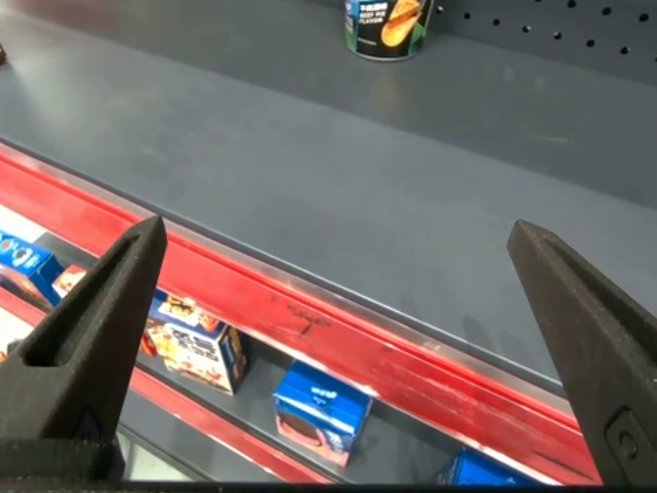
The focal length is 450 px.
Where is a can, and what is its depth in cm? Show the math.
Location: (385, 22)
Edge pixels: (345, 30), (426, 30)
Apparent size = 426 - 345 = 81 px
Physical size: about 7.1 cm
Distance = focal length * physical size / apparent size = 450 * 7.1 / 81 = 39.4 cm
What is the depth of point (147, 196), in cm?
29.6
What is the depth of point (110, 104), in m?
0.355
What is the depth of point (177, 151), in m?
0.322
